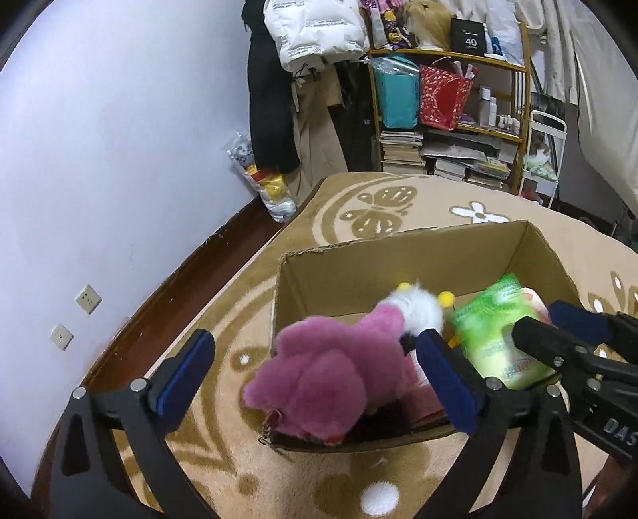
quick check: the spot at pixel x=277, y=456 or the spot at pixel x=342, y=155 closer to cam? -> the spot at pixel x=277, y=456
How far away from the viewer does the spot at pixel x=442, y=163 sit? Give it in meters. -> around 0.945 m
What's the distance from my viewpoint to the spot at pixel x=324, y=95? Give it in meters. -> around 0.869 m
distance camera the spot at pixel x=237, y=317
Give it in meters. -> around 0.302 m
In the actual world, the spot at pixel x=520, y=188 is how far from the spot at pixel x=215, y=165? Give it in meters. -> around 1.372 m
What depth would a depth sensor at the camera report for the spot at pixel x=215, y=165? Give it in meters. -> around 0.974 m
